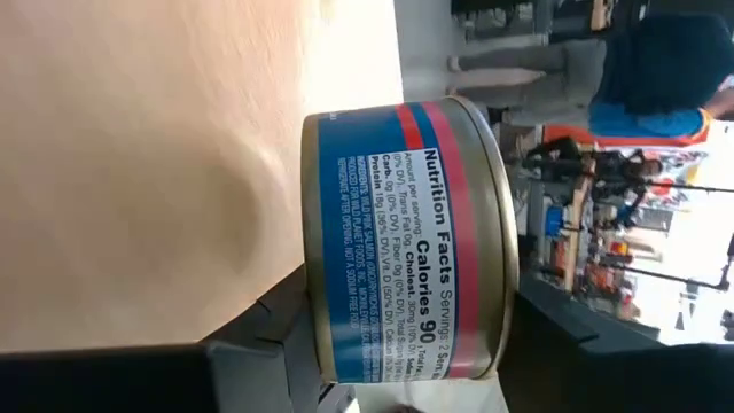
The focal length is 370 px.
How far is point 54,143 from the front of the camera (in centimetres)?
9.2

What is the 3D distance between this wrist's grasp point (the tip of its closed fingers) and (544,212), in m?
3.42

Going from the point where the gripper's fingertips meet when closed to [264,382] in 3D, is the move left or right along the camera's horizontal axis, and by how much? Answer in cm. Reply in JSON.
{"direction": "left", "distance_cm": 2.6}

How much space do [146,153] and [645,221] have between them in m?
4.52

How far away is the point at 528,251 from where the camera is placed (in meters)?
2.91

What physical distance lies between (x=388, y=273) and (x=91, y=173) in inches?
3.35

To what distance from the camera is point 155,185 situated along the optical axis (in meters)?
0.11

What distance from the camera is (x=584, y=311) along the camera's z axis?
0.229ft

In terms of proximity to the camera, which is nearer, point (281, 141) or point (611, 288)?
point (281, 141)

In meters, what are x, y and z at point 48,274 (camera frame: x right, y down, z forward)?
(-0.084, 0.018, 0.095)

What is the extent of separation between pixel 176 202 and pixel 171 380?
96mm

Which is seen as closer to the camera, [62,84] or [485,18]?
[62,84]

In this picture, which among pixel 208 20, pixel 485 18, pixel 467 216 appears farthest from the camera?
pixel 485 18

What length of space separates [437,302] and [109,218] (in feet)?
0.31

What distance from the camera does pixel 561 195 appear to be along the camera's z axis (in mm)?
3100

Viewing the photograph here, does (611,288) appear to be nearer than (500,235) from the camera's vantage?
No

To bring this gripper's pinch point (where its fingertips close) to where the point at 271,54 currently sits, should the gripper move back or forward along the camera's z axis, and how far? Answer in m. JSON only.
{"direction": "forward", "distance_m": 0.032}

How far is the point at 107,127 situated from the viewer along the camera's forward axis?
0.331 feet

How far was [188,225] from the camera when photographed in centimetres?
12.4

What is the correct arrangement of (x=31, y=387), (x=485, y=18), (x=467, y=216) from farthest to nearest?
(x=485, y=18)
(x=467, y=216)
(x=31, y=387)

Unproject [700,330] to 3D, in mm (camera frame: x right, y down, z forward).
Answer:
(2892, 1104, 3280)

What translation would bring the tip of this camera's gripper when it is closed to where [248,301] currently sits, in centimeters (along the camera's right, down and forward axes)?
(-6.1, 1.9, 3.9)

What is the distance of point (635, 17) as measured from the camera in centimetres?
234.0

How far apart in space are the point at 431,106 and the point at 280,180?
8.0 cm

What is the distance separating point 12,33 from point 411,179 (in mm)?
96

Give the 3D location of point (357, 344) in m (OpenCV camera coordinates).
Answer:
(-0.004, 0.030, 0.082)

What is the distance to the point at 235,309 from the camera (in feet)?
0.47
